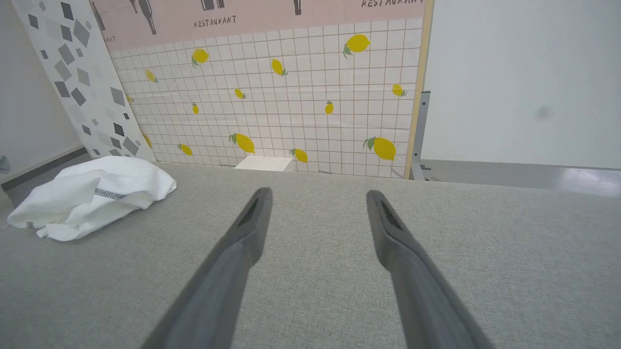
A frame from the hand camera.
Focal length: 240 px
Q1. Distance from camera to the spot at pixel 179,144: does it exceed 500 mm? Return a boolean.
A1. true

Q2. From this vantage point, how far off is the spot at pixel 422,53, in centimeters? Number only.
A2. 71

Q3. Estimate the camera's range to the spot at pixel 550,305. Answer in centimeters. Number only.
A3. 19

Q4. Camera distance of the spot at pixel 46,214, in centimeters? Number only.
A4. 33

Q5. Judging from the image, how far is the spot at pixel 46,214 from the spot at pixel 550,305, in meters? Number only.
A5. 0.61

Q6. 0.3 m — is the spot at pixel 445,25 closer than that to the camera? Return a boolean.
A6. false

